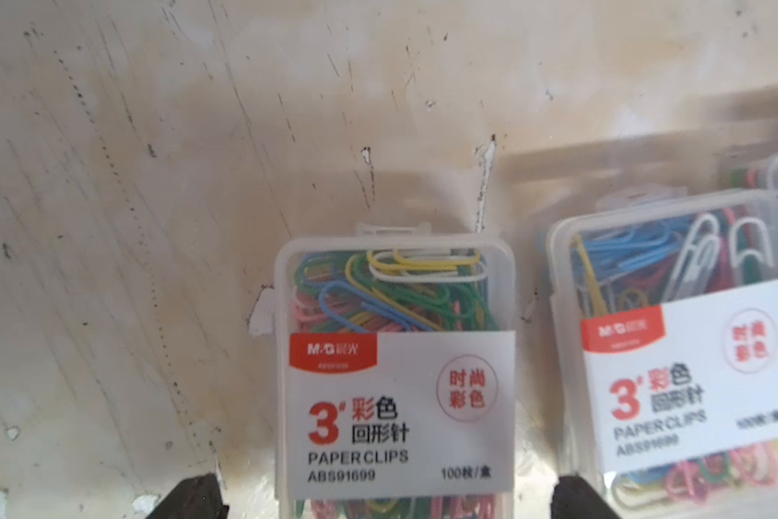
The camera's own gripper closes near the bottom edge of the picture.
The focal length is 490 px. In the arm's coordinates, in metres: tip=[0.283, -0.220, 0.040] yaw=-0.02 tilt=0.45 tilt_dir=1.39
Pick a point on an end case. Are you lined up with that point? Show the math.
End case: at (408, 398)
Where the gripper would land: (372, 496)
Gap right in the image ≈ 0.007 m
Gap up in the image ≈ 0.019 m
Image right, in the arm's axes = (cos(yaw), sin(yaw)) = (cos(-0.02), sin(-0.02)) = (1.000, -0.020)
Image up, in the arm's axes = (-sin(yaw), cos(yaw)) = (0.020, 1.000)
Move = gap right · image right + gap up · image up = 0.007 · (1.000, -0.020) + 0.019 · (0.020, 1.000) = (0.007, 0.019) m
New position = tip + move = (0.283, -0.220) + (0.007, 0.019) = (0.290, -0.201) m
Distance to move = √(0.007² + 0.019²) = 0.02025 m
Lined up (within 0.02 m)? 0.02025 ≥ 0.02, so no
